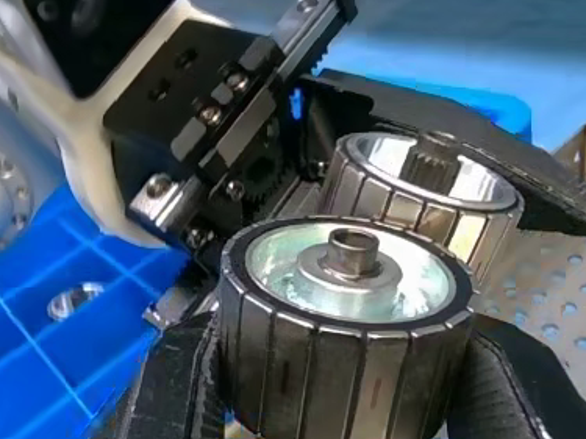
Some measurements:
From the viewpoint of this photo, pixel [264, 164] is 15.2 centimetres away.
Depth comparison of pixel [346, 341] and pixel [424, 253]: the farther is pixel [424, 253].
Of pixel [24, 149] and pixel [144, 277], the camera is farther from pixel [144, 277].
